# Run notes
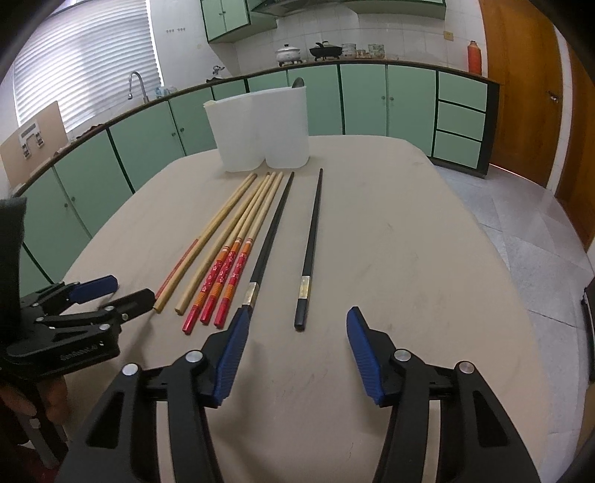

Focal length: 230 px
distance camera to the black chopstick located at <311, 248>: 7 in
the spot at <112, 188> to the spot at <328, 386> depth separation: 38 in
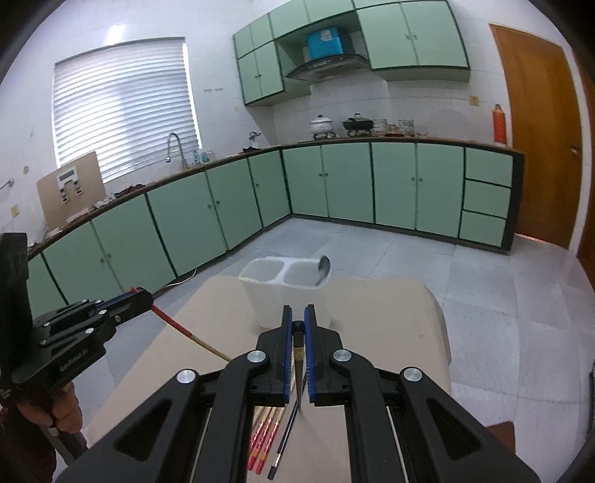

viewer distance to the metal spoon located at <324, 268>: 15 in
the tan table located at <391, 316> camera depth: 16 in
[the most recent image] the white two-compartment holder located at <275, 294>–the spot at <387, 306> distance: 9 in
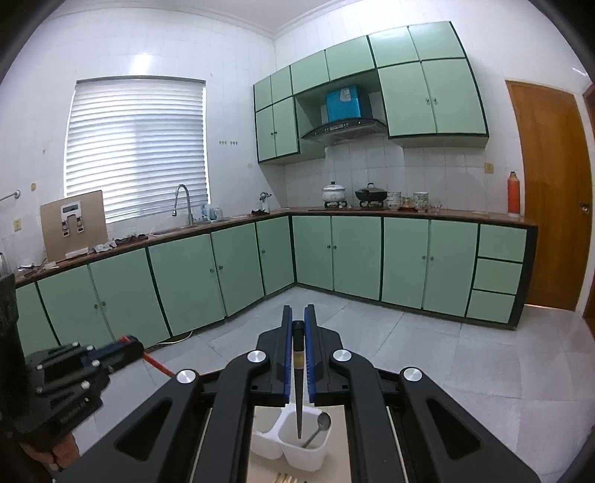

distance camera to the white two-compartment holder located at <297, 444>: 10 in
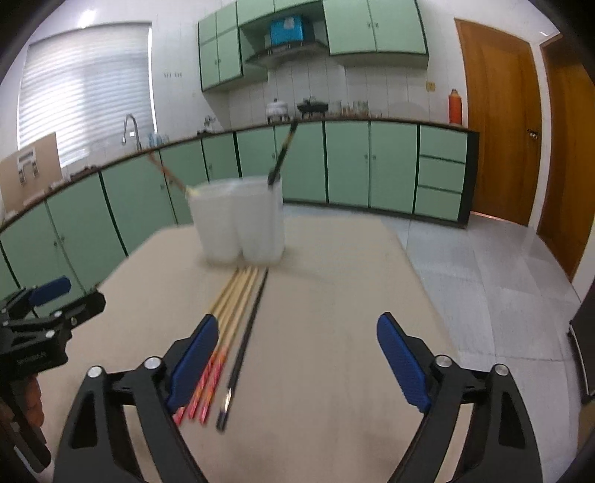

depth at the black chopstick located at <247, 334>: 9 in
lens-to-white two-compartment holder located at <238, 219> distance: 13 in
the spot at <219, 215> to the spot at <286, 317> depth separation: 3 in
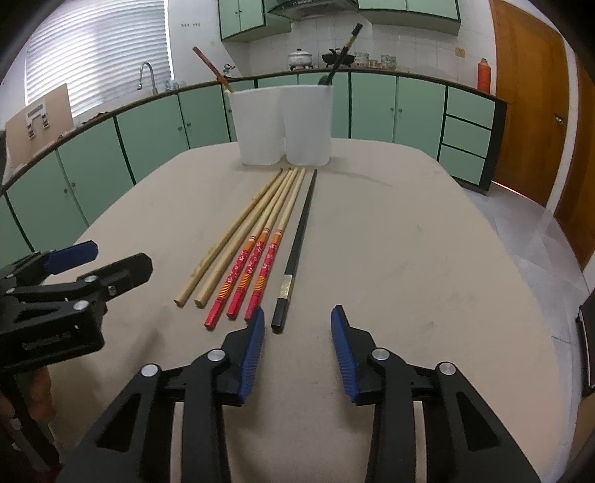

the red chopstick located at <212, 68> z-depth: 9 in
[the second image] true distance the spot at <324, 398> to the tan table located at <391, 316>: 15 in
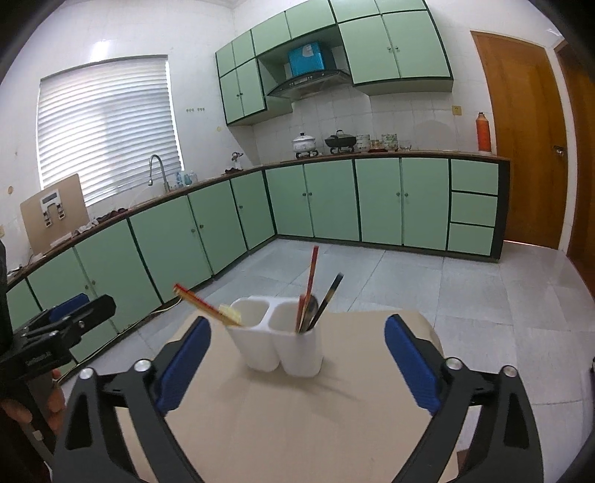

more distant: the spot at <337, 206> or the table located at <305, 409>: the spot at <337, 206>
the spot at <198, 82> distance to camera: 73 in
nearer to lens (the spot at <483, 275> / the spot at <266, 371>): the spot at <266, 371>
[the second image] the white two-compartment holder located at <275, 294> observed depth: 14 in
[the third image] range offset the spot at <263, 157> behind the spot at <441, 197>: 29 in
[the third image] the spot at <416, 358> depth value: 44 in
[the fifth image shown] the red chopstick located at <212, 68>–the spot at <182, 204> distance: 8 in
